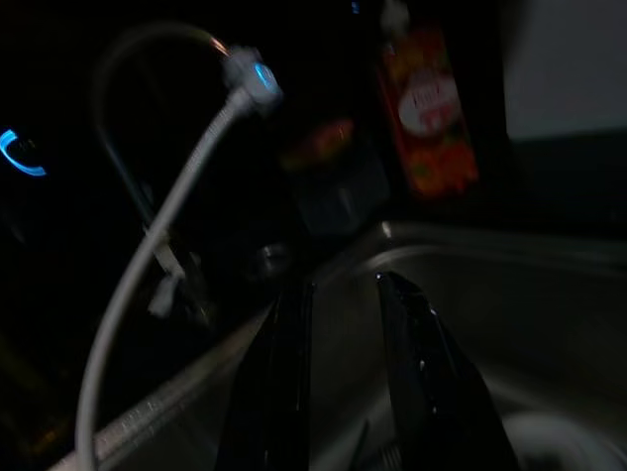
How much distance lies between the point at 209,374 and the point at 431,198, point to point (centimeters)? About 35.6cm.
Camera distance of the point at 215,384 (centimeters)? Depth: 44.1cm.
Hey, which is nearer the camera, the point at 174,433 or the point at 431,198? Closer: the point at 174,433
